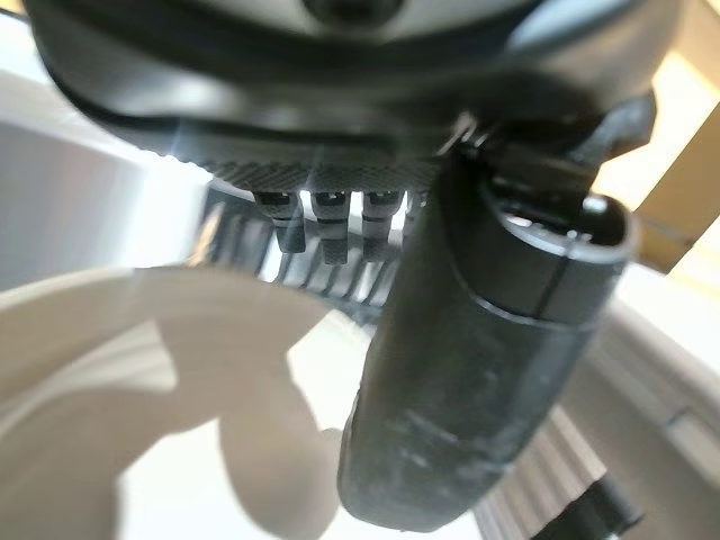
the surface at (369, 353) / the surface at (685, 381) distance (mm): 279
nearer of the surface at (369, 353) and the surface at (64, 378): surface at (369, 353)
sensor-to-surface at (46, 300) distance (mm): 134
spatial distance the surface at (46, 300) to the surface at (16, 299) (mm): 11
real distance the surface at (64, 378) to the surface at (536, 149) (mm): 171
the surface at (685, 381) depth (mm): 238
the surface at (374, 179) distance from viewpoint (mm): 72
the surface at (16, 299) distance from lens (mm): 131
